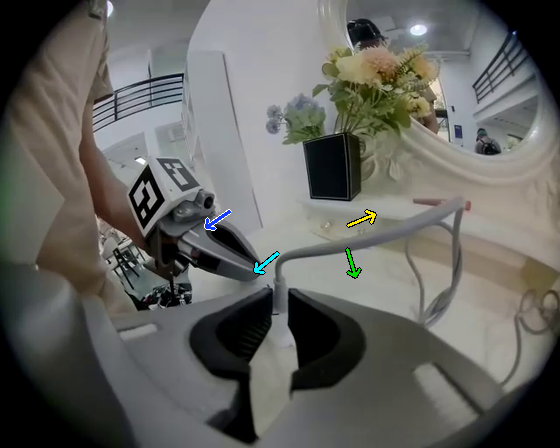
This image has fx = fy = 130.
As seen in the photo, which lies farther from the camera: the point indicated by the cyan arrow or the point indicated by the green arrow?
The point indicated by the green arrow

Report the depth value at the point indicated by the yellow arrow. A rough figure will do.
About 7 inches

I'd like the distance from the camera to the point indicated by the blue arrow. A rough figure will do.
About 6 inches

